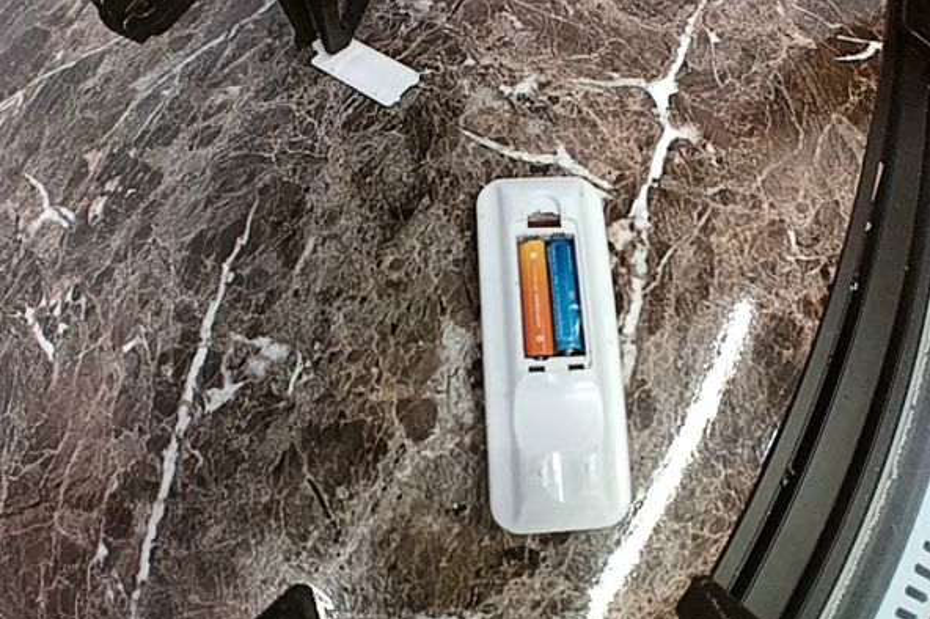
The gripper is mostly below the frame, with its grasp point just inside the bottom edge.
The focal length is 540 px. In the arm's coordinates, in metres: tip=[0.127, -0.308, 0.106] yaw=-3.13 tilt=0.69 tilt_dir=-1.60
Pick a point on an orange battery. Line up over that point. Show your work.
Orange battery: pixel (536, 294)
Spot straight below the gripper: (493, 548)
Offset right in the picture: about 0.016 m
Offset up in the picture: about 0.089 m
Picture right, in the arm's axes = (cos(yaw), sin(yaw)) = (cos(-3.13), sin(-3.13)) = (-1.000, -0.012)
Picture up, in the arm's axes = (-sin(yaw), cos(yaw)) = (0.012, -1.000)
Move = offset right * picture right + offset up * picture up = 0.016 * (-1.000, -0.012) + 0.089 * (0.012, -1.000) = (-0.015, -0.089) m
New position = tip + move = (0.127, -0.308) + (-0.015, -0.089) = (0.112, -0.397) m
Distance to move = sqrt((-0.015)^2 + (-0.089)^2) = 0.090 m
Lined up to begin with (within 0.02 m)? 0.090 >= 0.02, so no
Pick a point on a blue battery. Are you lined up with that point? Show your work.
Blue battery: pixel (563, 277)
Spot straight below the gripper: (493, 548)
Offset right in the picture: about 0.026 m
Offset up in the picture: about 0.096 m
Picture right, in the arm's axes = (cos(yaw), sin(yaw)) = (cos(-3.13), sin(-3.13)) = (-1.000, -0.012)
Picture up, in the arm's axes = (-sin(yaw), cos(yaw)) = (0.012, -1.000)
Move = offset right * picture right + offset up * picture up = 0.026 * (-1.000, -0.012) + 0.096 * (0.012, -1.000) = (-0.025, -0.096) m
New position = tip + move = (0.127, -0.308) + (-0.025, -0.096) = (0.102, -0.404) m
Distance to move = sqrt((-0.025)^2 + (-0.096)^2) = 0.099 m
Lined up (within 0.02 m)? 0.099 >= 0.02, so no
